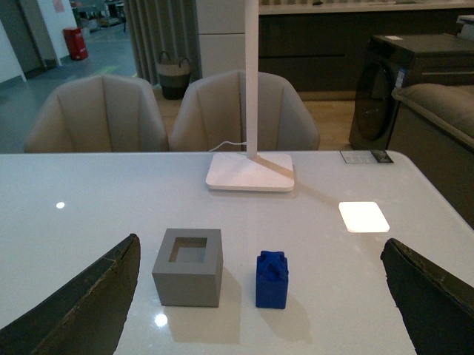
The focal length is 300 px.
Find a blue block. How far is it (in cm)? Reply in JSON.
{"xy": [272, 279], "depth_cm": 41.3}
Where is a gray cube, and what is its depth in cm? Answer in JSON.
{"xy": [189, 268], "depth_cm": 41.4}
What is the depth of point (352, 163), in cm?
83.2
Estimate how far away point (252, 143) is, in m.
0.77
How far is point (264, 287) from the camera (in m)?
0.42
